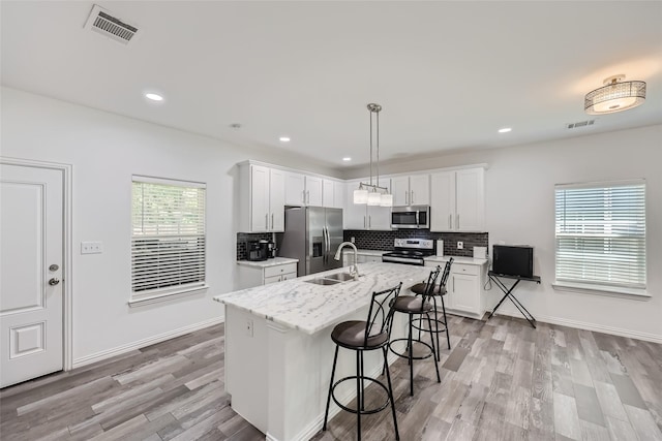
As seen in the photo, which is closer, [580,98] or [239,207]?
[580,98]

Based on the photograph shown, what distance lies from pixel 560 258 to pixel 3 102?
6667 mm

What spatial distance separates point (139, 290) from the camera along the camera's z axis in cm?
337

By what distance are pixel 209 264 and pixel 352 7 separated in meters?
3.57

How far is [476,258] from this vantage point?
14.8 ft

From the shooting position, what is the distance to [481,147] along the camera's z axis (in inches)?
178

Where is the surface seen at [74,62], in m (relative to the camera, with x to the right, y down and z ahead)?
(-1.97, -1.22, 2.15)

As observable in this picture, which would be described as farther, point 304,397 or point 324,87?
point 324,87

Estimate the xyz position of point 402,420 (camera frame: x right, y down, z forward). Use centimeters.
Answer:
(54, 151, 211)

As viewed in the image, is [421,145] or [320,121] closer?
[320,121]

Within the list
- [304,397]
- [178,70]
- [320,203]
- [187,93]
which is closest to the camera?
[304,397]

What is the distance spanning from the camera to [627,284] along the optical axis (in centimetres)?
369

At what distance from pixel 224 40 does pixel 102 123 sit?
2.13m

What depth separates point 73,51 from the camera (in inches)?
79.0

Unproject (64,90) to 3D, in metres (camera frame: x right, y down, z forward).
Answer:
(-2.46, -1.21, 2.59)

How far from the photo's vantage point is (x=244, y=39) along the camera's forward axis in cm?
188

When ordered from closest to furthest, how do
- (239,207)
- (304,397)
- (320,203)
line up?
(304,397) < (239,207) < (320,203)

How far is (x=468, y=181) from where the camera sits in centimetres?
459

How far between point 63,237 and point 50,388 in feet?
4.57

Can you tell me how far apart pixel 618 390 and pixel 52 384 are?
16.8 ft

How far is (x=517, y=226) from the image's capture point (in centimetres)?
437

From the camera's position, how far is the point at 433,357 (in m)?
2.88

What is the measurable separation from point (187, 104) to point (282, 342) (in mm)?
2571
